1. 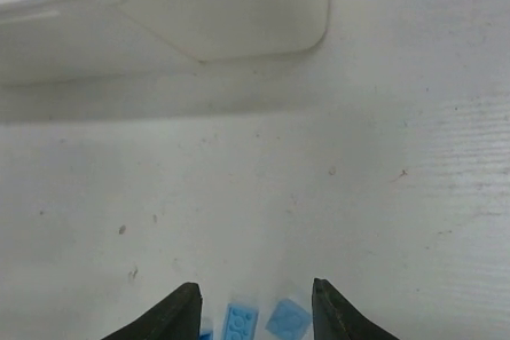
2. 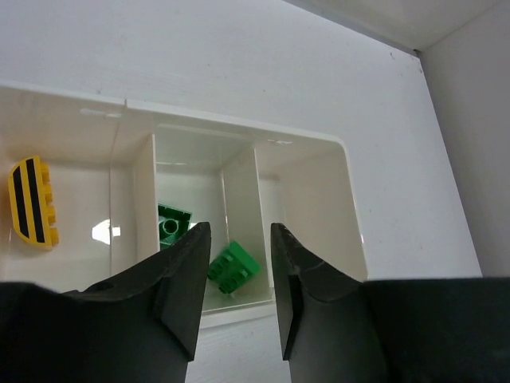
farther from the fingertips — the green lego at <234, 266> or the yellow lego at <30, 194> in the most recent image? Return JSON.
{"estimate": "yellow lego"}
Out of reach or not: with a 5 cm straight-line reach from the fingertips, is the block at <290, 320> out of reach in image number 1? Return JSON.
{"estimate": true}
